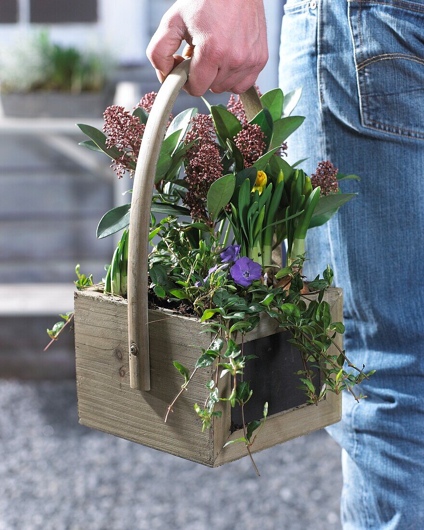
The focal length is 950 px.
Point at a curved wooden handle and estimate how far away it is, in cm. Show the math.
Position in the image: (143, 218)
Edges: (130, 385), (183, 61)
Size in the image = √((183 − 130)² + (385 − 61)²) = 328 px
True size ≈ 30.5 cm
Depth = focal length × true size / size in the image = 950 × 30.5 / 328 = 88.3 cm
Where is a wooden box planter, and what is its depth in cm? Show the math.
Position in the image: (167, 337)
Edges: (164, 83), (218, 465)
Size in the image = √((218 − 164)² + (465 − 83)²) = 386 px
True size ≈ 38.7 cm
Depth = focal length × true size / size in the image = 950 × 38.7 / 386 = 95.2 cm
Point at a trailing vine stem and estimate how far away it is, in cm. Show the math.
Position in the image: (179, 395)
Edges: (164, 422), (196, 367)
Size in the image = √((196 − 164)² + (422 − 367)²) = 64 px
True size ≈ 6.0 cm
Depth = focal length × true size / size in the image = 950 × 6.0 / 64 = 89.1 cm
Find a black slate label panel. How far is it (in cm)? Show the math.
Position in the image: (272, 377)
Edges: (258, 419), (287, 332)
Size in the image = √((287 − 258)² + (419 − 332)²) = 92 px
True size ≈ 9.3 cm
Depth = focal length × true size / size in the image = 950 × 9.3 / 92 = 96.0 cm
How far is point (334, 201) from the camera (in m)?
0.99
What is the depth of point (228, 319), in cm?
89.1
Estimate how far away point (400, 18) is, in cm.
108.1
